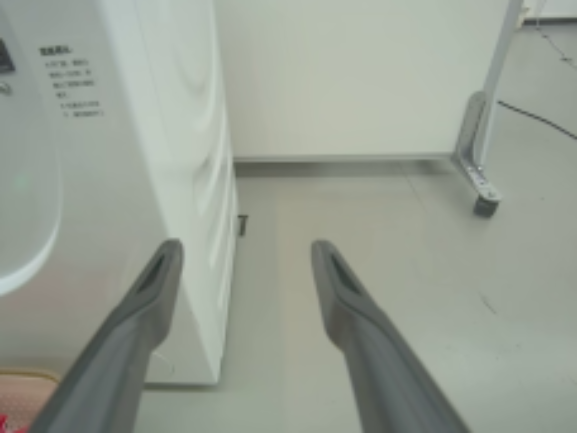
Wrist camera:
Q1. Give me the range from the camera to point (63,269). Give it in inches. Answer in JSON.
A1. {"estimate_in": 10.9}

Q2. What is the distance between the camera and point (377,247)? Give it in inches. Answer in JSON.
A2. {"estimate_in": 27.7}

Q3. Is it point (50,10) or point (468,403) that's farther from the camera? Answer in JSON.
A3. {"estimate": "point (468,403)"}

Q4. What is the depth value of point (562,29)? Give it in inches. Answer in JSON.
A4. {"estimate_in": 95.5}

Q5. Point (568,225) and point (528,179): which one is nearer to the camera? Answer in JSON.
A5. {"estimate": "point (568,225)"}

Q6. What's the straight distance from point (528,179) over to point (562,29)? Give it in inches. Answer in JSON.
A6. {"estimate_in": 87.5}

